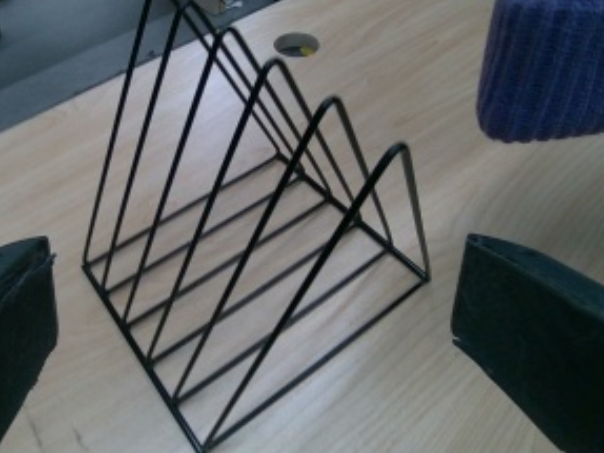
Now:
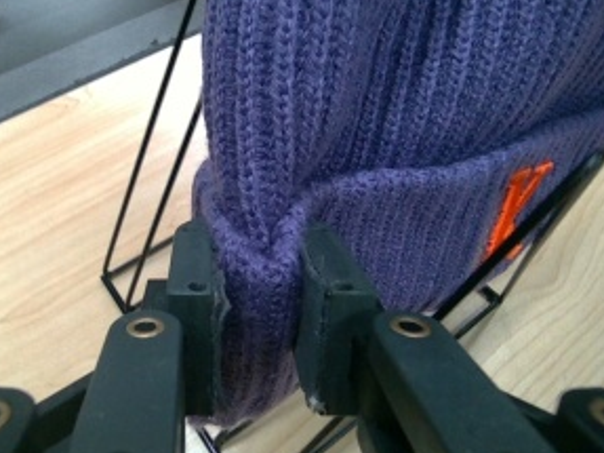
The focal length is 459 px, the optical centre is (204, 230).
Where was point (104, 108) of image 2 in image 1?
[89, 118]
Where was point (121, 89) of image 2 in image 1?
[104, 101]
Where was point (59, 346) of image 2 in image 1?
hidden
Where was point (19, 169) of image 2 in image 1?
[13, 175]
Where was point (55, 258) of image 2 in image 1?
hidden
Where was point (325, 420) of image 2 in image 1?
hidden
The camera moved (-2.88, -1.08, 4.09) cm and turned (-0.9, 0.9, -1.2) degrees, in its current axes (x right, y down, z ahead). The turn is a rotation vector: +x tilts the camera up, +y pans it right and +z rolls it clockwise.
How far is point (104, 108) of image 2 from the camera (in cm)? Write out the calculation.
Match in image 1: (89, 118)
Lens distortion: small
With the camera's turn undone = (89, 118) rotated by (0.9, -0.9, 1.2) degrees = (83, 107)
Parallax in x = 83 - 104 = -21 px
Pixels from centre = 83 - 204 = -121 px
Depth = (focal length × move right - pixels from centre × move ahead) / parallax = (459 × (-2.88) - (-121) × 4.09) / (-21) = (-1321.92 - (-494.89)) / (-21) = -827.03 / (-21) = 39.4 cm
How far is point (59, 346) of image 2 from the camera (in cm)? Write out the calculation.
Match in image 1: hidden, so can't triangulate
Depth ≈ 27.2 cm
